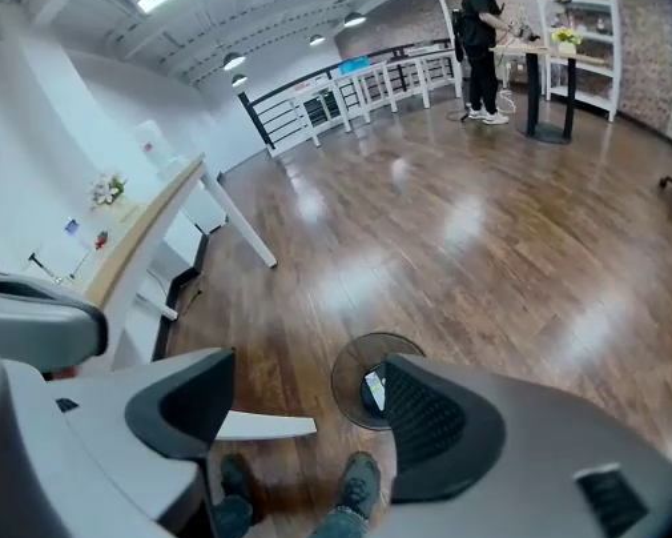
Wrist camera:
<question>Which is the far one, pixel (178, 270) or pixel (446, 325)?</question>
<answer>Pixel (178, 270)</answer>
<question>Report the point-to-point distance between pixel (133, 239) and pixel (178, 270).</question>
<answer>~1.6 metres</answer>
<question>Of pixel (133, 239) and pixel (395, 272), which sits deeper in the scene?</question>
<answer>Pixel (395, 272)</answer>
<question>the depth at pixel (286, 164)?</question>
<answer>~2.5 metres</answer>
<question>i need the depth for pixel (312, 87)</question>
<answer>~2.0 metres</answer>
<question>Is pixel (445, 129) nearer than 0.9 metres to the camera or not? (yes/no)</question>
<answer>No</answer>
